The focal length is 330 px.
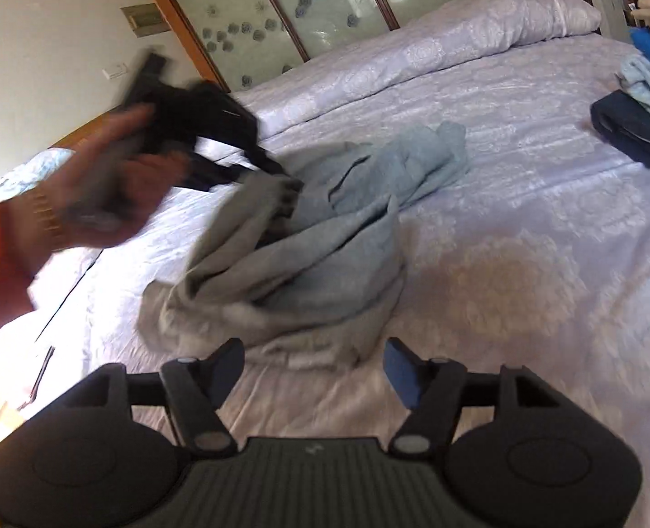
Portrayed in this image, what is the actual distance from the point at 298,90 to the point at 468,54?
52.5 cm

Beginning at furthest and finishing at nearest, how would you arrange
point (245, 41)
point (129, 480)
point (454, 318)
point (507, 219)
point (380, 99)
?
point (245, 41), point (380, 99), point (507, 219), point (454, 318), point (129, 480)

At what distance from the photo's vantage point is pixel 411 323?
237 millimetres

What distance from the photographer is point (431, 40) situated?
725mm

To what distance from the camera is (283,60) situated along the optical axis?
6.735ft

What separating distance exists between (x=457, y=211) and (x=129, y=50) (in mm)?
2240

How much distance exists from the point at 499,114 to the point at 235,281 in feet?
1.531

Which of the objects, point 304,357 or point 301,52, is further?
point 301,52

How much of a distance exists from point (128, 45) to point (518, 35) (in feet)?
6.940

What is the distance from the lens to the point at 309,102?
34.74 inches

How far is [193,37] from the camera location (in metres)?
1.960

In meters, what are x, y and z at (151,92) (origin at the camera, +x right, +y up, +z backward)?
(-0.141, 0.140, -0.224)

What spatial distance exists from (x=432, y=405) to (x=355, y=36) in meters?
2.379

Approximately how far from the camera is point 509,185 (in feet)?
1.004

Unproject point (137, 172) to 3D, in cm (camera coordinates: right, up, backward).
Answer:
(-13.9, 6.9, -21.7)

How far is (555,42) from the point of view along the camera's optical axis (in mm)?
628

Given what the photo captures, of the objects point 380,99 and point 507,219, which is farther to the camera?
point 380,99

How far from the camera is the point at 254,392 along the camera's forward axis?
246 mm

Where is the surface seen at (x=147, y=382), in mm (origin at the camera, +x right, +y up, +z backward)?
(-48, -33, -80)

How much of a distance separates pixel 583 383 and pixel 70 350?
70.3 cm

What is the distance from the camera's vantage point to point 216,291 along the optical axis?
0.252 m

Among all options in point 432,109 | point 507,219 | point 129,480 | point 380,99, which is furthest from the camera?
point 380,99
